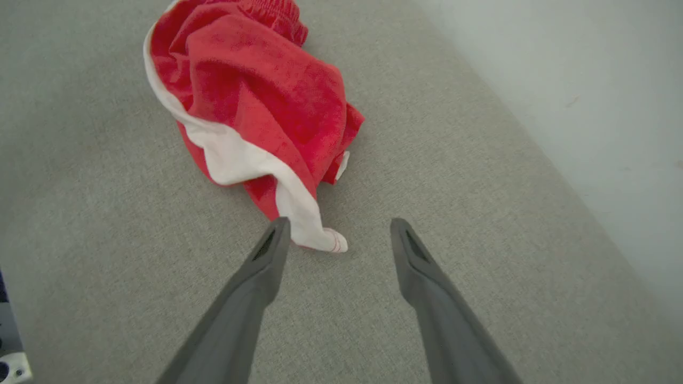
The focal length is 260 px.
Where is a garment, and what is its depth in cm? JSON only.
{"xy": [252, 96], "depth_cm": 17.2}
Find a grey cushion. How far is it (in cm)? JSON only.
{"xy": [129, 236], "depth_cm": 19.1}
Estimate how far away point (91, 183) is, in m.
0.201
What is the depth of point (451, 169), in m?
0.246
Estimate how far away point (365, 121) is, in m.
0.248
